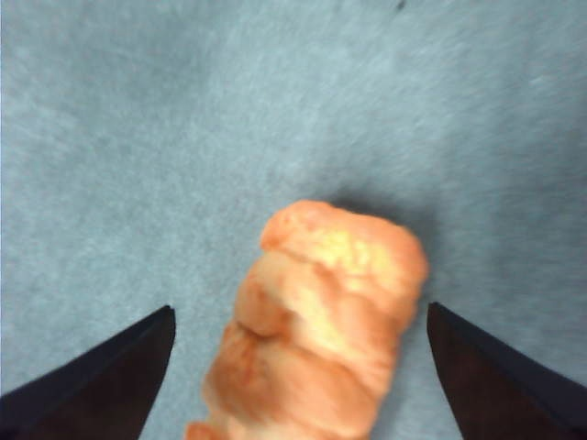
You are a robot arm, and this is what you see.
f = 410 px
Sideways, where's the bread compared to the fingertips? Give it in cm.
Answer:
0.5 cm right.
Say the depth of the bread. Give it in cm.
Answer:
That's 11.9 cm.
